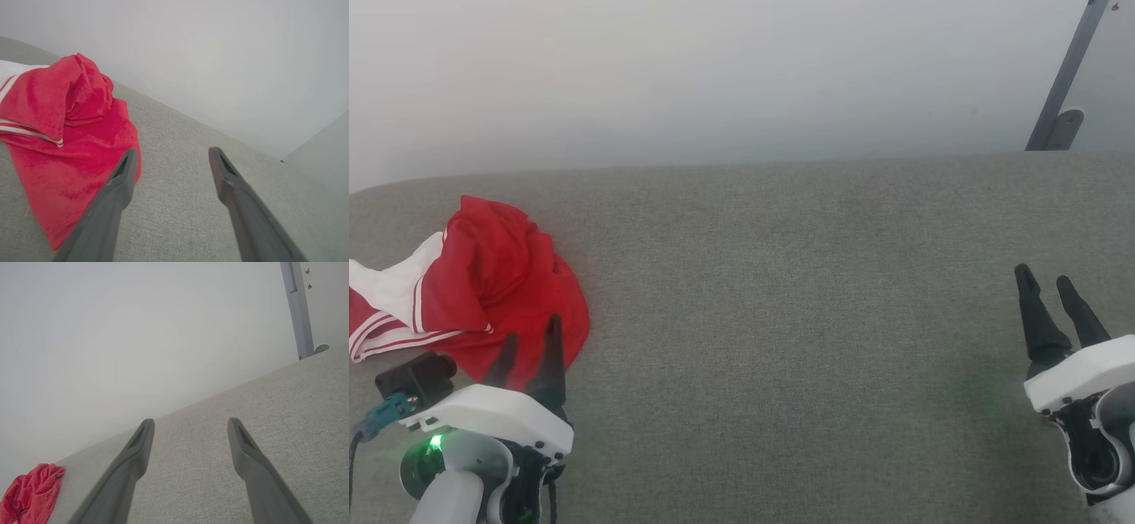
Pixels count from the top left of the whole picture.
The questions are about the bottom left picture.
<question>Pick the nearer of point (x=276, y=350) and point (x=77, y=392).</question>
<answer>Point (x=276, y=350) is nearer the lens.</answer>
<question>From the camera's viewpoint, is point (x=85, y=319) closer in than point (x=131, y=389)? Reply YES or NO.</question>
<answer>YES</answer>
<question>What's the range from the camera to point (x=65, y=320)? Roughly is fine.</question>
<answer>Roughly 48 cm from the viewpoint.</answer>
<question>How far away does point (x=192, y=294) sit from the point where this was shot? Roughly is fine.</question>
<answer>Depth: 42 cm.</answer>
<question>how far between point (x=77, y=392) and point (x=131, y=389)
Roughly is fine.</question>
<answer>It's about 18 cm.</answer>
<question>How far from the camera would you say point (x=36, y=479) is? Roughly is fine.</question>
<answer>Close to 46 cm.</answer>
